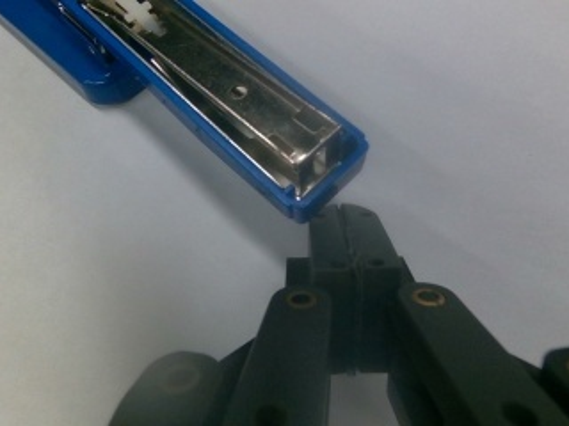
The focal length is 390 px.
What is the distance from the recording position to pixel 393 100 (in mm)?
129

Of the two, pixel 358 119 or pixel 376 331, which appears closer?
pixel 376 331

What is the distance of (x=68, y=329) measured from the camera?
0.358 ft

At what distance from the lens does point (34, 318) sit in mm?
111

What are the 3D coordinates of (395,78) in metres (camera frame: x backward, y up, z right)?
(-0.132, 0.047, 0.039)

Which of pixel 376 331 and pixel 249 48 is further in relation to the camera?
pixel 249 48

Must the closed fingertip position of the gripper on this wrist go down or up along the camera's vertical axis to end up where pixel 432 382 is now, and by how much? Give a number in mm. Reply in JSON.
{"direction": "down", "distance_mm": 18}

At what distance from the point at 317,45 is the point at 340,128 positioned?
70 millimetres

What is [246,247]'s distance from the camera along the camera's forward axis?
0.11m

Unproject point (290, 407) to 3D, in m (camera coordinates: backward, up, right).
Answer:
(-0.046, -0.023, 0.001)

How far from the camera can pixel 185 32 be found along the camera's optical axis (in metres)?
0.10

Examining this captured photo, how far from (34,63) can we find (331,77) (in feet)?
0.35

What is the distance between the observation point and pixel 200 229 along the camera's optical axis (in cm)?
11.7

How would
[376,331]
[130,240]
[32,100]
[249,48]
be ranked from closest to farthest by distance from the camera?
[376,331] → [249,48] → [130,240] → [32,100]

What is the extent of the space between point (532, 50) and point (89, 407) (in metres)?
0.18

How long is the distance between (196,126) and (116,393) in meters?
0.07

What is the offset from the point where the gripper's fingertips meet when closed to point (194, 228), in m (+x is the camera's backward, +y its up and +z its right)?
(-0.005, 0.002, -0.042)

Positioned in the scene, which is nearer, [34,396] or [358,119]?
[34,396]

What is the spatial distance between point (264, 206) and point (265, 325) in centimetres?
5.9

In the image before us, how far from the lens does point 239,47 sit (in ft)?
0.32

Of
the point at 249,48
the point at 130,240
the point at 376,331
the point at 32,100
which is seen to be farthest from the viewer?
the point at 32,100

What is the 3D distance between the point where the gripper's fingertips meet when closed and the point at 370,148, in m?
0.03

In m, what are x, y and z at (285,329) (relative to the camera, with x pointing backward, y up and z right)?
(-0.061, -0.018, 0.000)

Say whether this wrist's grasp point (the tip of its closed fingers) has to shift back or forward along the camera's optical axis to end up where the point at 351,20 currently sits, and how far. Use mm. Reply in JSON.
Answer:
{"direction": "forward", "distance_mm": 31}

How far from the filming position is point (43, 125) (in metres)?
0.13

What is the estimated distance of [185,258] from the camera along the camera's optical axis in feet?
0.37

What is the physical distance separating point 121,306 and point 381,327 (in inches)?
2.90
